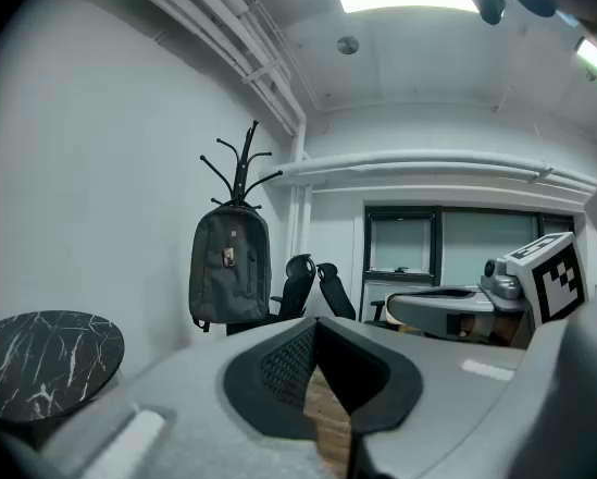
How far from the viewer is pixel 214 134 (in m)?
1.278

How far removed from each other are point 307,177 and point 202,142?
3.627 ft

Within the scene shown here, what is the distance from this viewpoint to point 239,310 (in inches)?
23.54

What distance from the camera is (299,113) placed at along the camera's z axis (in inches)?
64.63

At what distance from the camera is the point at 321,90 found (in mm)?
1756

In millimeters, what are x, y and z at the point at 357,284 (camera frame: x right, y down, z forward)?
(667, 523, 1768)

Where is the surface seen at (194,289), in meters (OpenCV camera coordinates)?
(-0.387, 0.180, 0.549)

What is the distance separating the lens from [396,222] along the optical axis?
1902mm

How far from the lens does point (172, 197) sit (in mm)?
1041

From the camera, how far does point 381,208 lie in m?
1.921

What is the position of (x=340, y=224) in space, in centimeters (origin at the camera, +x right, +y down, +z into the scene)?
(50.2, -17.6, 189.8)

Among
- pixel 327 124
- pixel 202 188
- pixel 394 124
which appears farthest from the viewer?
pixel 327 124

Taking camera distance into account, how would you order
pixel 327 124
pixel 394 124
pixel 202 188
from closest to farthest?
pixel 202 188
pixel 394 124
pixel 327 124

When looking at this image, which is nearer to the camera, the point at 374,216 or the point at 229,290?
the point at 229,290

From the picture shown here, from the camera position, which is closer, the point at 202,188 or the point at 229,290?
the point at 229,290

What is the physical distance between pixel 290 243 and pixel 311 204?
1.874ft

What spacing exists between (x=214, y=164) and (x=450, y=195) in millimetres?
2465

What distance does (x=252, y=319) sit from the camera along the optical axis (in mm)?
608

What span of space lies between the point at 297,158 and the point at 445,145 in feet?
5.546

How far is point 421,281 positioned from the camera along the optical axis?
167.1cm

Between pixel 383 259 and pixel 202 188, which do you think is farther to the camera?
pixel 383 259

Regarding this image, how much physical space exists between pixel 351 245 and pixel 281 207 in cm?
112.8

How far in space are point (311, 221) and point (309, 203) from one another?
0.241 m
